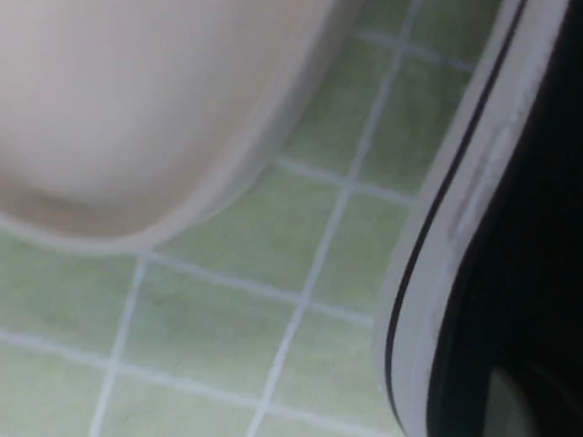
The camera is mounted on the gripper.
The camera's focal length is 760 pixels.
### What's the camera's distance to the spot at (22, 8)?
17.1 cm.

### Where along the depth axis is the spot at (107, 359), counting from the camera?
23.6 cm.

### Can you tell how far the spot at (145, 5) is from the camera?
17.7 cm.

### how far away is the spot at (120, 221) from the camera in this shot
19.1 cm.

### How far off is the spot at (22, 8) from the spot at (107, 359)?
11.3 cm.

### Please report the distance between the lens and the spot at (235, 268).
22.6 cm.

